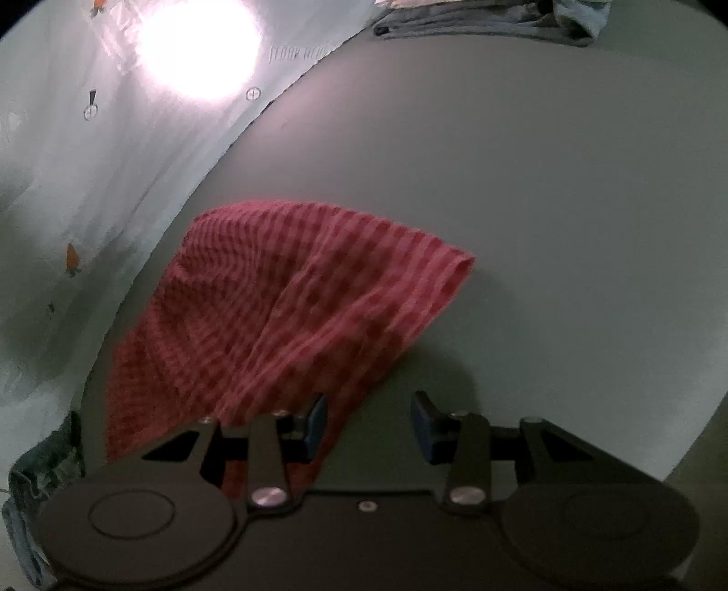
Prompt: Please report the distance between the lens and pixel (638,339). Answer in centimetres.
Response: 11.9 cm.

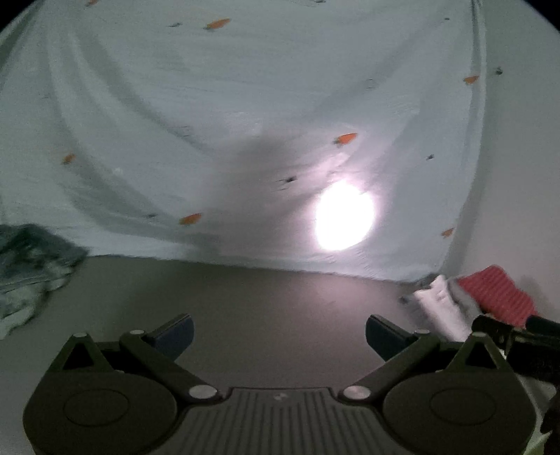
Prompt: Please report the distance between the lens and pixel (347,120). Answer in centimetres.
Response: 65.2 cm.

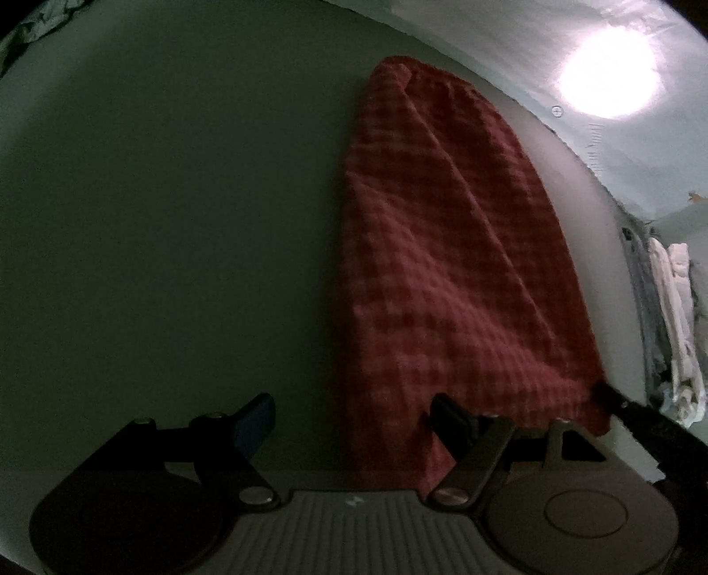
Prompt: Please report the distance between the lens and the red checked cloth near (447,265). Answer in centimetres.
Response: 20.6 cm.

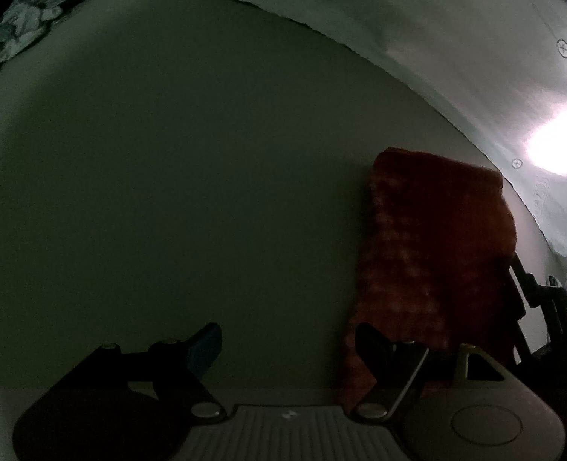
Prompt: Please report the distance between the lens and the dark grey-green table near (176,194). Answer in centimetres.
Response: 19.9 cm.

